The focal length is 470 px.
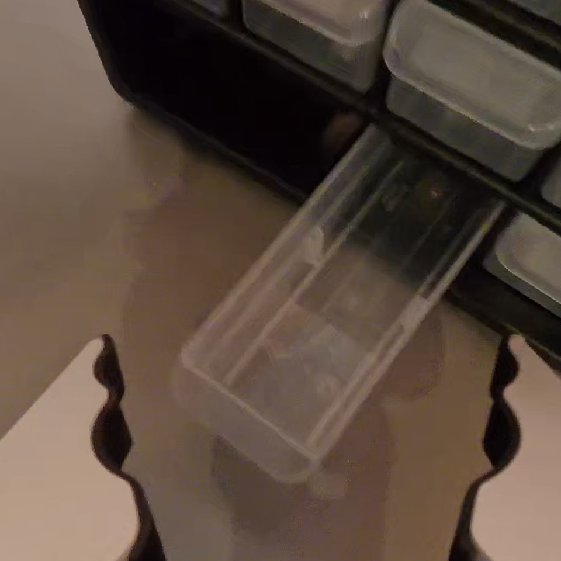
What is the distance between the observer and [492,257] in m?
0.189

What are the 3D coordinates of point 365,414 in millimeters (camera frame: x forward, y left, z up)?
(190, -37, -58)

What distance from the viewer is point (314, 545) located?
0.539ft

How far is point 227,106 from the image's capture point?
23.8 centimetres

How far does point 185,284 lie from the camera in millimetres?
219

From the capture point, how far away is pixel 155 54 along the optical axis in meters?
0.246

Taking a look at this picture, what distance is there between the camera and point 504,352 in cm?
11.5

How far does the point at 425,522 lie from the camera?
16.8 cm

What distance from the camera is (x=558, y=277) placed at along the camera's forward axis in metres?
0.162

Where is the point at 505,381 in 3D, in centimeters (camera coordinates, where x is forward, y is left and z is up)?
(11.5, -5.9, -2.7)

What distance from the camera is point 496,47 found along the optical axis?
13.3cm

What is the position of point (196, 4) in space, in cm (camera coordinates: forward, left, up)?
(19.7, 2.9, 9.5)
